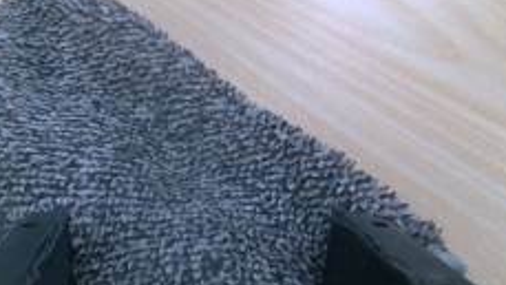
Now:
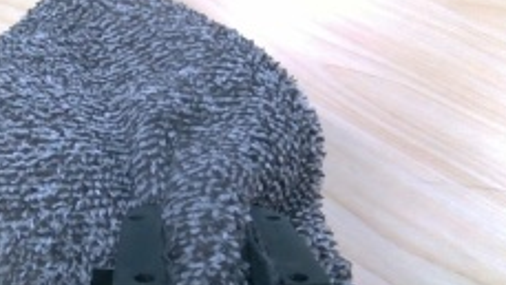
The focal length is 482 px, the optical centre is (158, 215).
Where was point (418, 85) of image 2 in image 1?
out of view
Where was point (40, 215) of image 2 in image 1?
moved
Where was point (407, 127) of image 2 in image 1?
out of view
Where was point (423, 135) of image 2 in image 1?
out of view
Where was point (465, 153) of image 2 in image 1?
out of view
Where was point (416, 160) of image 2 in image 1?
out of view
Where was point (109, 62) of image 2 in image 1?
moved
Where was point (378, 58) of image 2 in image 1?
out of view
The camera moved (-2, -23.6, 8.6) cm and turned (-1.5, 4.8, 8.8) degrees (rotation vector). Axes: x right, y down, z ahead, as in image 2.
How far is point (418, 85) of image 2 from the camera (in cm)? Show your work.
Match in image 1: out of view, so can't triangulate
Depth by eye ≈ 19.1 cm
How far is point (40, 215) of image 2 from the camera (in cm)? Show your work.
Match in image 1: it moved, so can't triangulate
Depth by eye ≈ 9.6 cm
